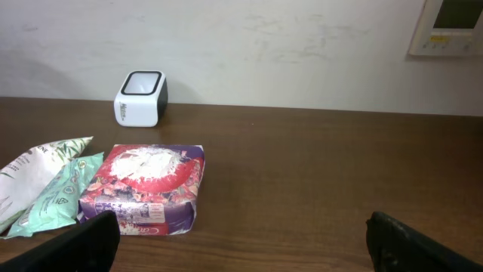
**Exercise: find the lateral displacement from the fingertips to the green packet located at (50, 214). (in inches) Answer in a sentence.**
For the fingers to line up with the green packet located at (50, 214), the hand should shift 8.4 in to the left.

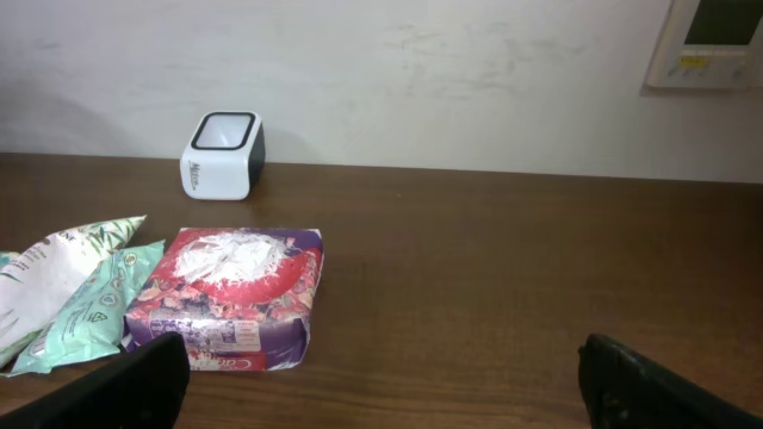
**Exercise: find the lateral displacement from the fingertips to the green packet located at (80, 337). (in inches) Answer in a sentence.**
For the fingers to line up with the green packet located at (80, 337), the hand should shift 8.4 in to the left.

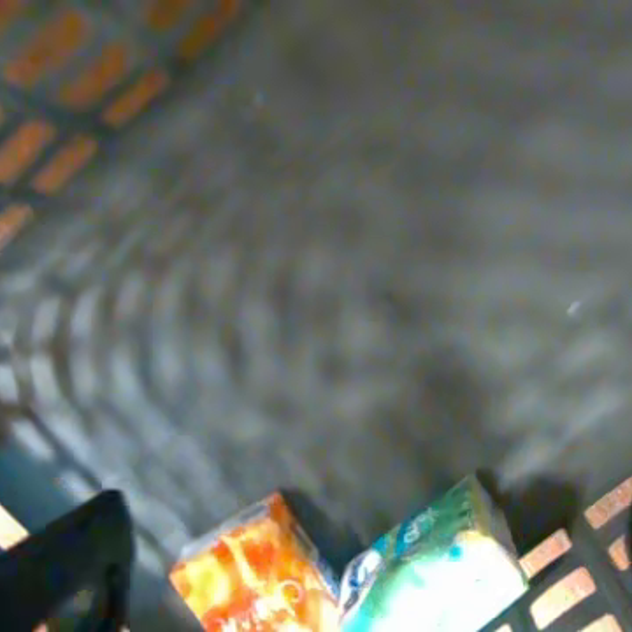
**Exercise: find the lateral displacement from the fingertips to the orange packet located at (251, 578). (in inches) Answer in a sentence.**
For the fingers to line up with the orange packet located at (251, 578), the hand should shift 2.1 in to the left.

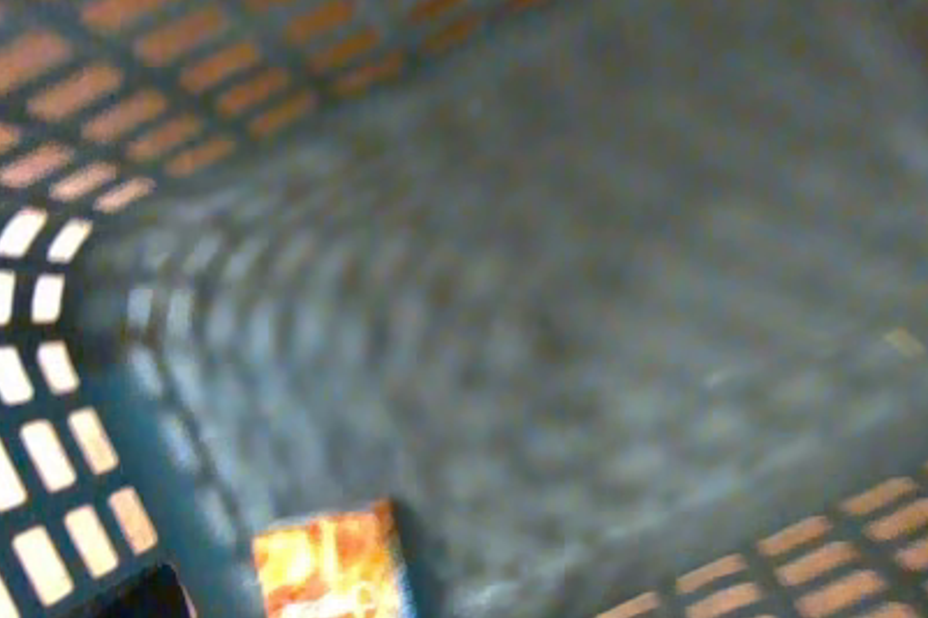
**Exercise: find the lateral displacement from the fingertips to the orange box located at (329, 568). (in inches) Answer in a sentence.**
For the fingers to line up with the orange box located at (329, 568), the hand should shift 3.7 in to the left.

